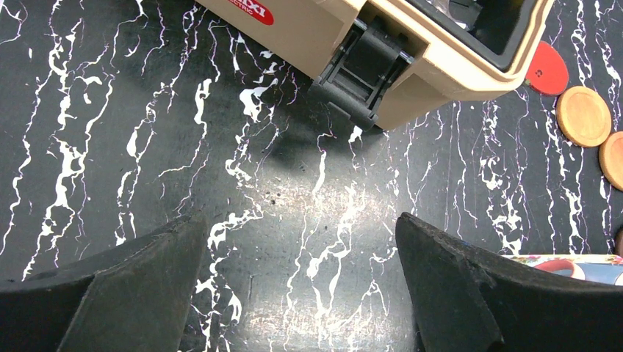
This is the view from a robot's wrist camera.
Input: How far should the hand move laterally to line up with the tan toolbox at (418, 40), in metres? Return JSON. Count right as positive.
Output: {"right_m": 0.077}
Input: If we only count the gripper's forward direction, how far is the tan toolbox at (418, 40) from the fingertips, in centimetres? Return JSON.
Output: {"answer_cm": 12.4}
